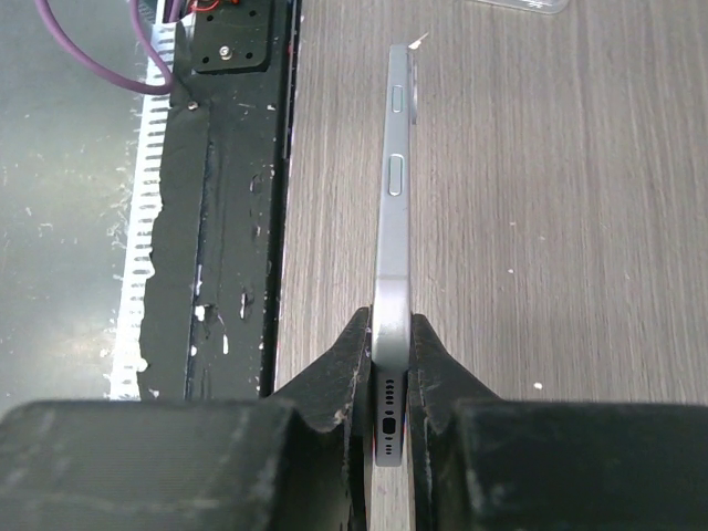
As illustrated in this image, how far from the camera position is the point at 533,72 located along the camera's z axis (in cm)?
35.2

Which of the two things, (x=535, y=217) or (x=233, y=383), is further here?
(x=233, y=383)

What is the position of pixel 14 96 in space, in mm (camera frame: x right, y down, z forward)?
(-316, -158, 479)

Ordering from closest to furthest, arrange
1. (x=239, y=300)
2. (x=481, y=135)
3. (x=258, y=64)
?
(x=481, y=135) < (x=239, y=300) < (x=258, y=64)

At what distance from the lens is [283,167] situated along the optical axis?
1.322 ft

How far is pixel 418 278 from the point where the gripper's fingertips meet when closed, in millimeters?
203

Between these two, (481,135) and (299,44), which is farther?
(299,44)

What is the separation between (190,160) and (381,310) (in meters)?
0.361

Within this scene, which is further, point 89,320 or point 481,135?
point 89,320

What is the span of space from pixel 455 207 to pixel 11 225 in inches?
15.39

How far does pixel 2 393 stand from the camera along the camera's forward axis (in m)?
0.423

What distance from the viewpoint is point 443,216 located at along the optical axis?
1.155 feet

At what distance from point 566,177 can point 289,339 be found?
0.237m

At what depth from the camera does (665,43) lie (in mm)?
328

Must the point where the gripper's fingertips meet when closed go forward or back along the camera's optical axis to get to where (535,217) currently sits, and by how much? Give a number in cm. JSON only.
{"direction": "forward", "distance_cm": 18.4}

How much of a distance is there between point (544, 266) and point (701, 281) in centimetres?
10.2

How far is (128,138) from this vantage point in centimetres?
43.6

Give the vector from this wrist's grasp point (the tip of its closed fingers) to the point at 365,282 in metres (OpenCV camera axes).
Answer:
(-0.002, -0.004, 0.210)

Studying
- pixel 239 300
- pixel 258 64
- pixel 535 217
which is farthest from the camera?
pixel 258 64

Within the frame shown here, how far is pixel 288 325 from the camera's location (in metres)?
0.370

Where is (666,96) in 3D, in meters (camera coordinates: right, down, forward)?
(0.225, -0.122, 0.322)

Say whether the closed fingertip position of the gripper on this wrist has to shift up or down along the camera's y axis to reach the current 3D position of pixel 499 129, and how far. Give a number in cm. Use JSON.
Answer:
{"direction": "up", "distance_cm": 11.9}

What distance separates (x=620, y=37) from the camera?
338 mm

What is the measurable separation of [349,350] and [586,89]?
32.5 centimetres

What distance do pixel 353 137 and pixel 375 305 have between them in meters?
0.307

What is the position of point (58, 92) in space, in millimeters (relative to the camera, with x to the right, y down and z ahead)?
(-271, -160, 467)

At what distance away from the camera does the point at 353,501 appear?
0.086m
